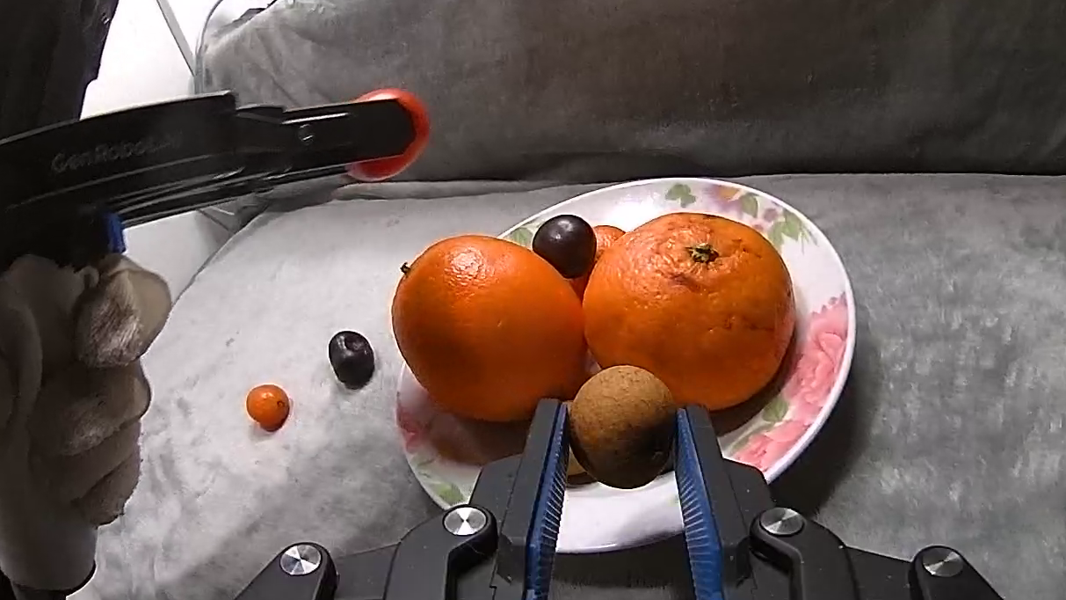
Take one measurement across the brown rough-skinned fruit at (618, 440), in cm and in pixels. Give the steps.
Actual size ≈ 2.7 cm
Opposite edges: (610, 486), (631, 366)
Apparent size = √((631 − 610)² + (486 − 366)²) = 122 px
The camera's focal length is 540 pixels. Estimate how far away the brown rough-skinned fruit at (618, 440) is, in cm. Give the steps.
Depth = focal length × actual size / apparent size = 540 × 2.7 / 122 = 12.0 cm
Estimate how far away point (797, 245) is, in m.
0.21
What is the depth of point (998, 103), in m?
0.22
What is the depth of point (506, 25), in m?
0.28
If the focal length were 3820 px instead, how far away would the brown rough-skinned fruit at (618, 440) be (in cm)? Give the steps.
Depth = focal length × actual size / apparent size = 3820 × 2.7 / 122 = 84.5 cm
